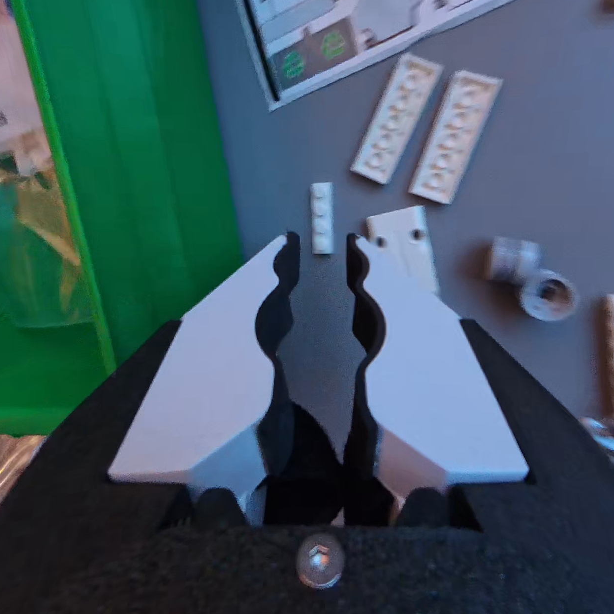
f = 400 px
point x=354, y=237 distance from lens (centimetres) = 14.7
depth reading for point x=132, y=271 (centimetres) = 12.4
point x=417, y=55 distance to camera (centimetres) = 15.2
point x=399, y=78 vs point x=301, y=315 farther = point x=301, y=315
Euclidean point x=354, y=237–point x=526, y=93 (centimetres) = 8.6
